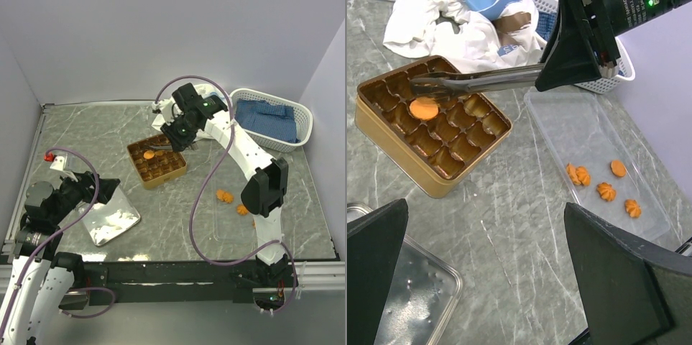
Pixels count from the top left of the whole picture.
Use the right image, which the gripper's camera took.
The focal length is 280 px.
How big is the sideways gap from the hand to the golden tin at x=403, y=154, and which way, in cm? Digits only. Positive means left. +12.2
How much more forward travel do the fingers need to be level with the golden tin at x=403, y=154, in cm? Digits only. 18.1
